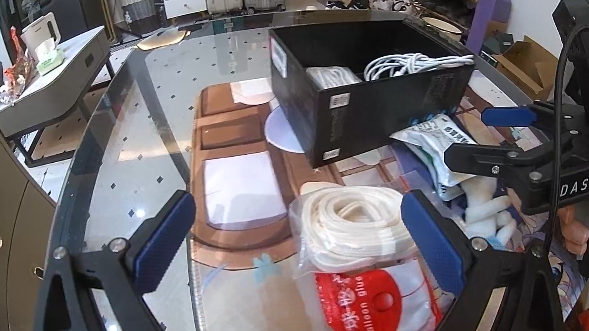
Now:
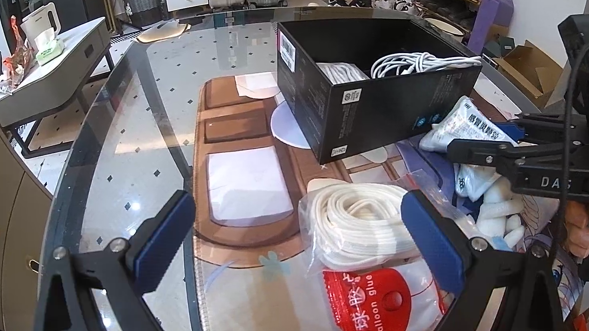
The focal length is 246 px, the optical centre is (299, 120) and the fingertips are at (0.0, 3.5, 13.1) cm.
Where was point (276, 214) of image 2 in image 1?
[270, 217]
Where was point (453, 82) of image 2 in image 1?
[445, 82]
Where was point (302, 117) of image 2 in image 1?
[295, 122]
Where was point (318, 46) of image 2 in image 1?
[309, 52]
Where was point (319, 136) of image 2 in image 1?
[310, 140]
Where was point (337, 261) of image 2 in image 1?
[327, 262]
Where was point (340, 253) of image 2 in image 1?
[330, 255]
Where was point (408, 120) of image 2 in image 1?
[401, 122]
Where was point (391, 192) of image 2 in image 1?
[382, 194]
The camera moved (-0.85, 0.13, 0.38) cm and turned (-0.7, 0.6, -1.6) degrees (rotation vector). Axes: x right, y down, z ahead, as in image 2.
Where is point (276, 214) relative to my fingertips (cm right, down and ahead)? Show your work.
Match in image 1: (270, 217)
Lens distortion: too large to triangulate
Estimated depth ≈ 15.7 cm
Right of the camera ≈ -1.5 cm
Down from the camera ≈ 6.3 cm
From the fingertips = (right, down, depth) - fingertips = (-1.5, 6.3, 15.7) - (0.0, 3.5, 13.1) = (-1.5, 2.8, 2.6) cm
If I closed now, would that point be between the fingertips? no
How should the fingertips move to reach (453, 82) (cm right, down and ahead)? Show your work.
Match in image 1: (445, 82)
Lens distortion: too large to triangulate
Estimated depth ≈ 18.6 cm
Right of the camera ≈ 13.7 cm
Down from the camera ≈ -3.3 cm
From the fingertips = (right, down, depth) - fingertips = (13.7, -3.3, 18.6) - (0.0, 3.5, 13.1) = (13.7, -6.8, 5.5) cm
If I closed now, would that point be between the fingertips? no
